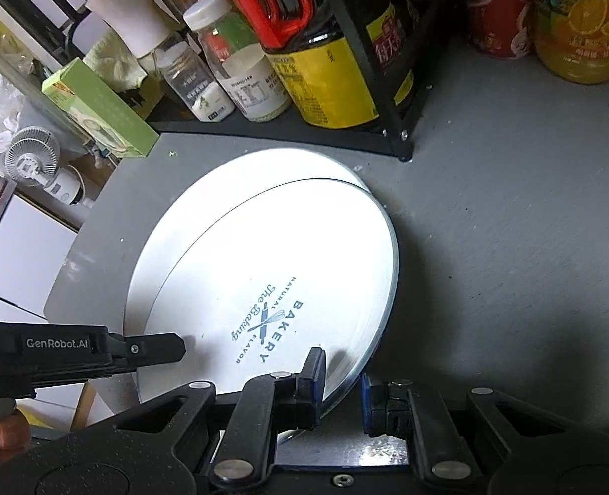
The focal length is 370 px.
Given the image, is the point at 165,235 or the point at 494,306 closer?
the point at 494,306

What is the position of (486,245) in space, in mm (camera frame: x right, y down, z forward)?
(113, -3, 209)

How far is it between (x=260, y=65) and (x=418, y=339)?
255 mm

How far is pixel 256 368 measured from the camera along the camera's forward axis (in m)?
0.183

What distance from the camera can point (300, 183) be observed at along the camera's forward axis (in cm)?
22.1

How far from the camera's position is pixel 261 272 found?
0.702ft

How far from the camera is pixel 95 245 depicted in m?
0.414

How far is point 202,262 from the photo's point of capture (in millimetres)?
241

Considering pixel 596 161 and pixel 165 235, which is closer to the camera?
pixel 596 161

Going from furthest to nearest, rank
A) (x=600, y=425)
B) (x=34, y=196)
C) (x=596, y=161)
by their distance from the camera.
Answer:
1. (x=34, y=196)
2. (x=596, y=161)
3. (x=600, y=425)

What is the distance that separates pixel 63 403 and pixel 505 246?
1425 millimetres

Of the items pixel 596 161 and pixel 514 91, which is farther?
pixel 514 91

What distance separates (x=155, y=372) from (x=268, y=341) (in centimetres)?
7.9

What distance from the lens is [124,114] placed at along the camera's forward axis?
1.303 feet

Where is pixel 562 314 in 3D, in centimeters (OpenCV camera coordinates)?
(14.7, 3.6, 16.9)

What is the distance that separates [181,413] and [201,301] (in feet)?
0.514

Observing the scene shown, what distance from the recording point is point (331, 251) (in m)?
0.188

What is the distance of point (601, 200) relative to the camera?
18.2 cm

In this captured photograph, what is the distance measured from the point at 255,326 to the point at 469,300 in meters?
0.125

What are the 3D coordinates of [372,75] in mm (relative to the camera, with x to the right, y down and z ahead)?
(38, -102, 197)

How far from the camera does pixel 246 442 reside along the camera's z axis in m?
0.062

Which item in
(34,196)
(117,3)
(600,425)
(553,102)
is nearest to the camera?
(600,425)

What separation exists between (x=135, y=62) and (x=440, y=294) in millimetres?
454
